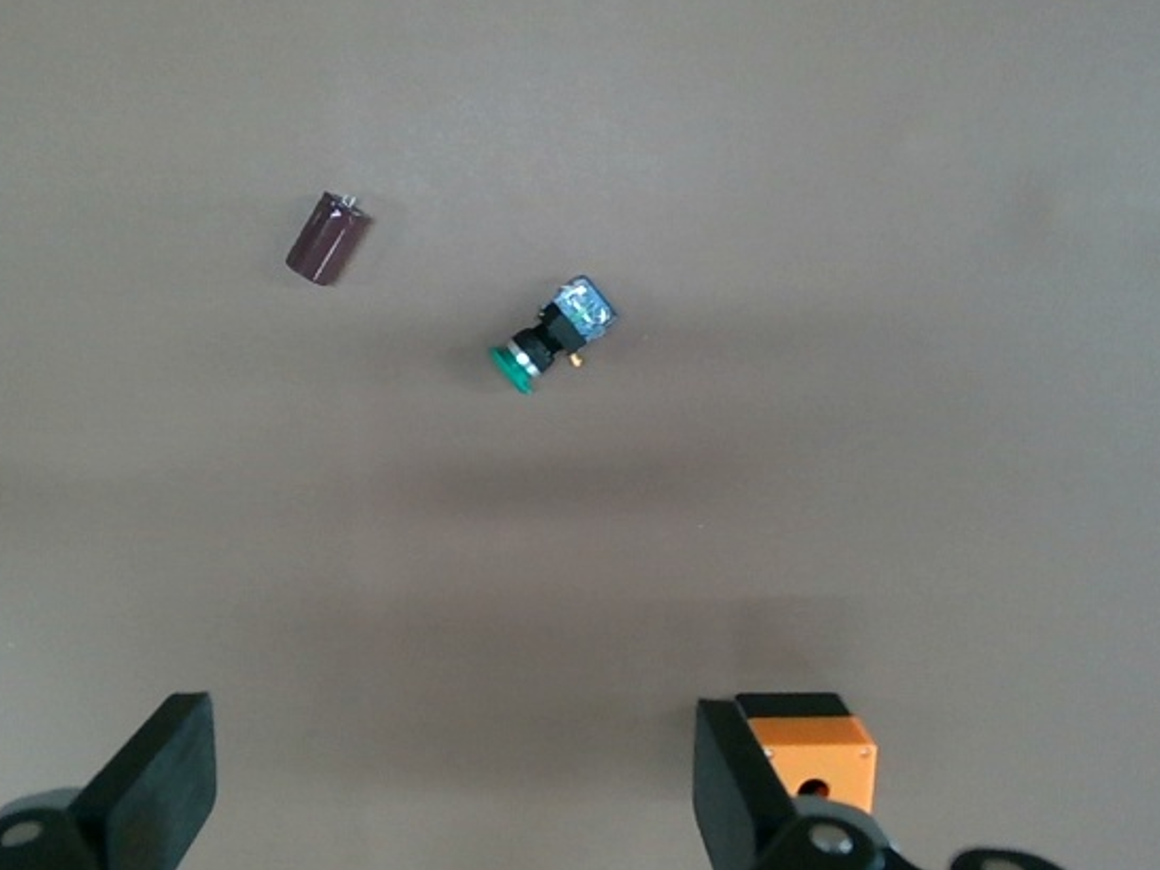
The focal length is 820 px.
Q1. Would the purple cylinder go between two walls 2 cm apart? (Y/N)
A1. N

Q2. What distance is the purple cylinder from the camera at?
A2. 49.5 cm

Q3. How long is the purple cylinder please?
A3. 5.6 cm

